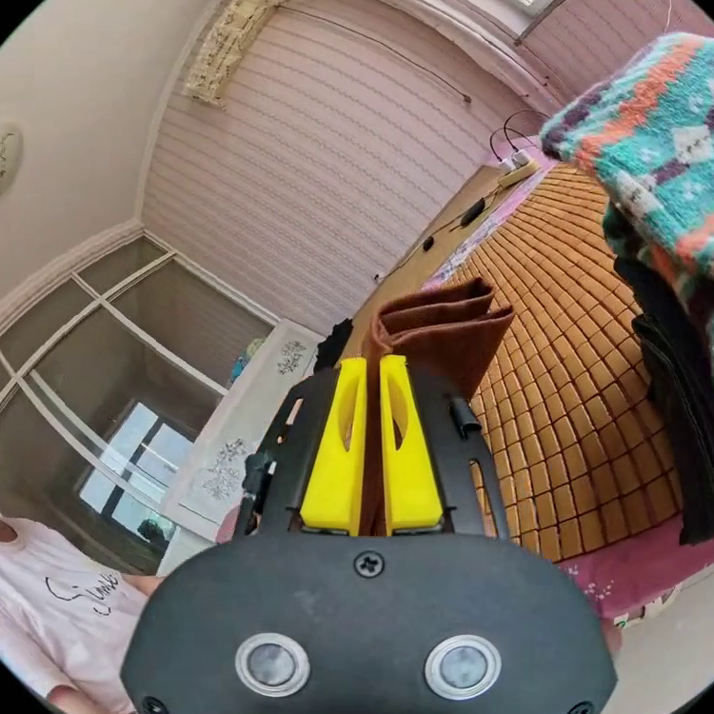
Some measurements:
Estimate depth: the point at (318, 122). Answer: 4.7 feet
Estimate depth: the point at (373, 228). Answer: 6.2 feet
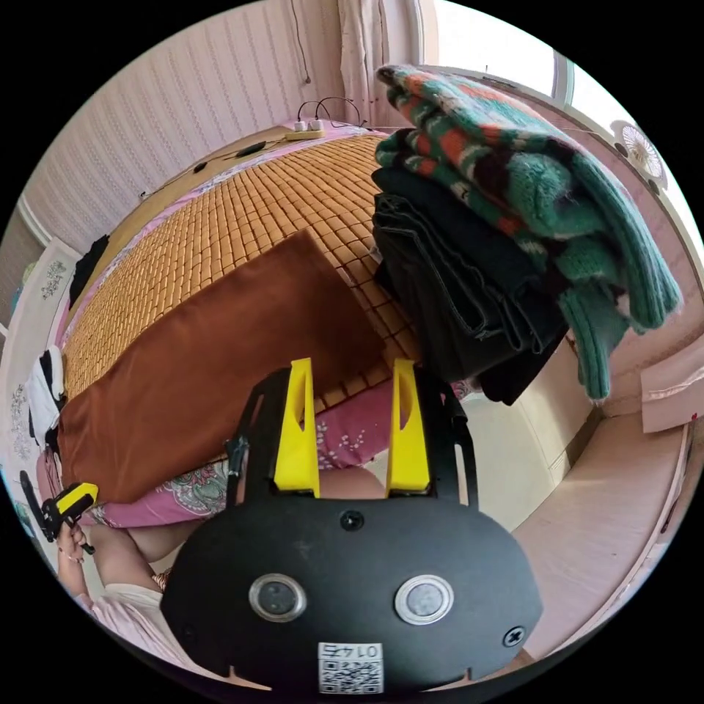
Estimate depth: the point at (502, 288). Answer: 0.3 feet
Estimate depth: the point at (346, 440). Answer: 0.7 feet
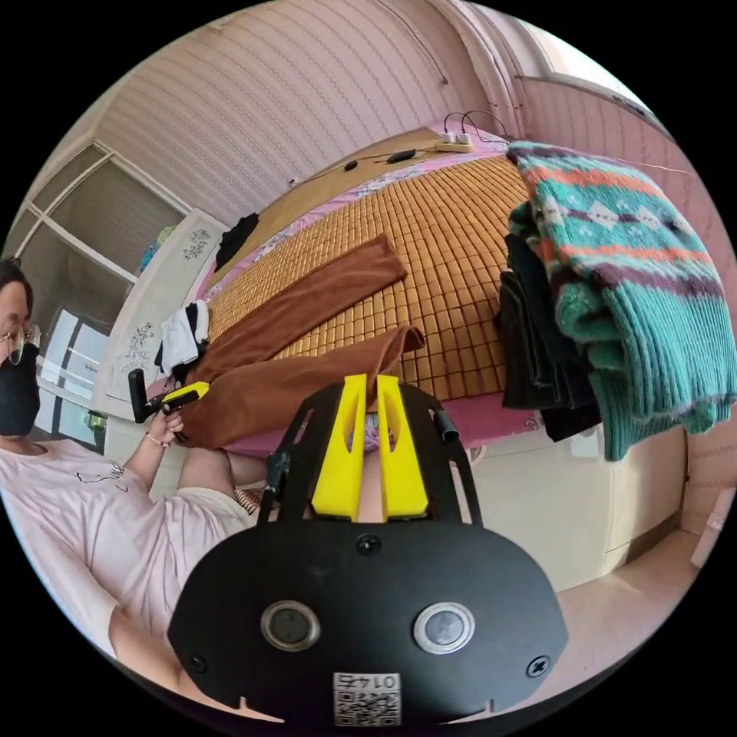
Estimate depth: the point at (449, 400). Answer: 1.0 feet
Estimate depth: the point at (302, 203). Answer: 3.3 feet
